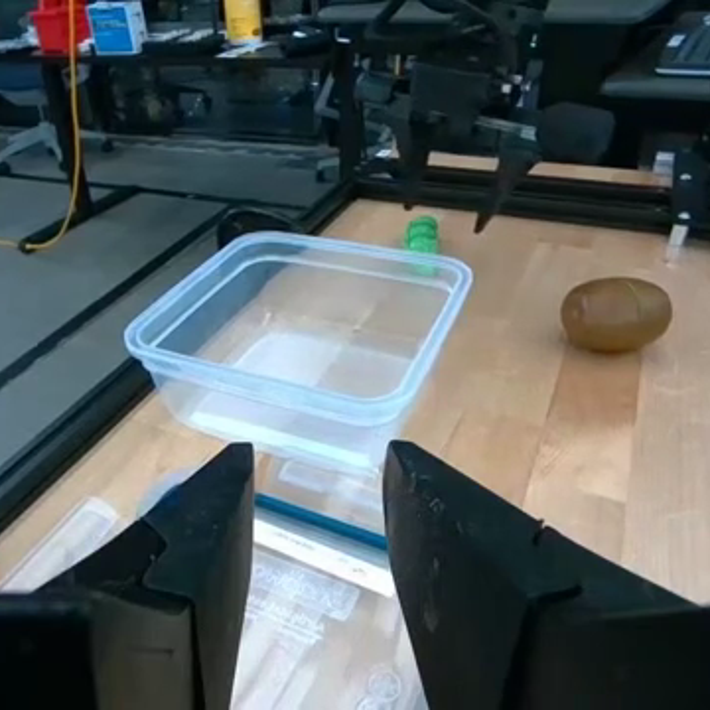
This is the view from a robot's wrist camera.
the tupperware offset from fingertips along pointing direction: 33.7 centimetres
